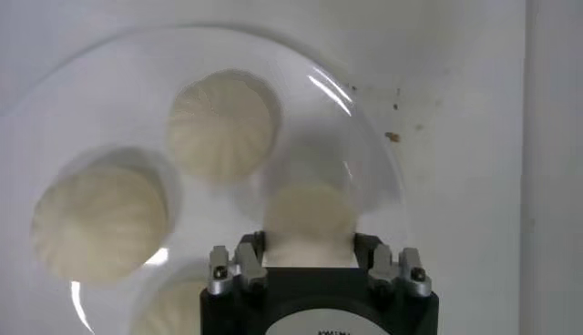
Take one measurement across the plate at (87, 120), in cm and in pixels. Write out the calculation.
Physical size ≈ 18.3 cm
Edges: (132, 35), (205, 269)
Apparent size = √((205 − 132)² + (269 − 35)²) = 245 px
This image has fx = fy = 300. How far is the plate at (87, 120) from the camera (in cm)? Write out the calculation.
Depth = focal length × physical size ÷ apparent size = 300 × 18.3 ÷ 245 = 22.4 cm
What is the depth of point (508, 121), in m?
0.31
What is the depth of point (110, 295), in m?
0.22
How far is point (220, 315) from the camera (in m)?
0.13
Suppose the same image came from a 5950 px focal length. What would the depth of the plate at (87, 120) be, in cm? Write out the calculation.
Depth = focal length × physical size ÷ apparent size = 5950 × 18.3 ÷ 245 = 444.4 cm
